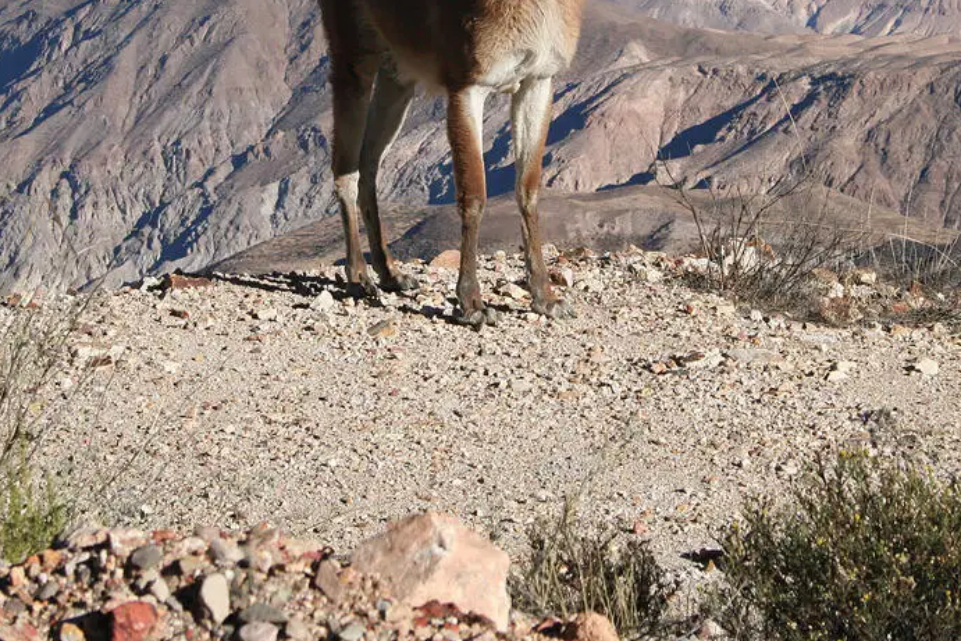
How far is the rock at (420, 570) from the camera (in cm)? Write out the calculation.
Edges: (348, 557), (510, 601)
Real span ≈ 41.4 cm
Span in the image = sqrt((510 - 348)^2 + (601 - 557)^2) = 168 px
Focal length ≈ 1650 px
Depth = focal length * real span / span in the image = 1650 * 41.4 / 168 = 406.6 cm
